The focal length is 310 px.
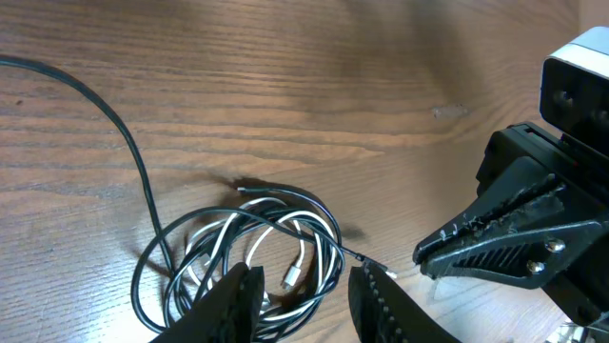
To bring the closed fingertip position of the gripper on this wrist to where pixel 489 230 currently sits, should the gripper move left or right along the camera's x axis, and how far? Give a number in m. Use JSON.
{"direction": "right", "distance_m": 0.088}

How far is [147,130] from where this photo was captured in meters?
0.24

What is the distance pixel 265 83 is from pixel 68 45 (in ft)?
0.48

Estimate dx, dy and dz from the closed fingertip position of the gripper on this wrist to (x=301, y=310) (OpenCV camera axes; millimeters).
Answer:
(-4, 100, 203)

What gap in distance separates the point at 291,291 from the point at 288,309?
17mm

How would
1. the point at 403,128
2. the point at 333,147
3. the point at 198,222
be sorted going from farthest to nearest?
the point at 403,128, the point at 333,147, the point at 198,222

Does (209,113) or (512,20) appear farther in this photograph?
(512,20)

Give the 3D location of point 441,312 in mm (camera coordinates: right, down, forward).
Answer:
(196, 205, 448)

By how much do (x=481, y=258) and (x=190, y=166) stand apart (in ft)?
0.70

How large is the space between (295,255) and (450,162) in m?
0.28

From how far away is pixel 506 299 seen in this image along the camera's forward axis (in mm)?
553

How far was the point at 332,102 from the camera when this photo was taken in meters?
0.33

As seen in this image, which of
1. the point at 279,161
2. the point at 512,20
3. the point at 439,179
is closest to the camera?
the point at 279,161

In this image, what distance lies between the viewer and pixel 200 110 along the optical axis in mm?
256

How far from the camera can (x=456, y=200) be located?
457 mm

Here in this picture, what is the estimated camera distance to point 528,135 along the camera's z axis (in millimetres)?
173

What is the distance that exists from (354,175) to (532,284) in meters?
0.21

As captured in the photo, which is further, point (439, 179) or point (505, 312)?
point (505, 312)

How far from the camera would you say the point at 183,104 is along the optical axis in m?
0.25

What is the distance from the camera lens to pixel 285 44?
297mm

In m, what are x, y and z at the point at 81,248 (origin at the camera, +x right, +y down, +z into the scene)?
(-0.159, 0.054, 0.216)

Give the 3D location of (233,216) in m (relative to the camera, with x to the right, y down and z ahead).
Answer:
(-0.062, 0.038, 0.261)

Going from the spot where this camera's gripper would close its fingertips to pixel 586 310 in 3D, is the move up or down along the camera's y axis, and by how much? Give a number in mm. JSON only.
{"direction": "down", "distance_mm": 36}

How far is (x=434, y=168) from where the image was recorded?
425 millimetres

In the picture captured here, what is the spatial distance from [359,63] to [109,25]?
238mm

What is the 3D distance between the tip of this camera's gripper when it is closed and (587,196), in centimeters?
13.8

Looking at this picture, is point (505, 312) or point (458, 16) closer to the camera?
point (458, 16)
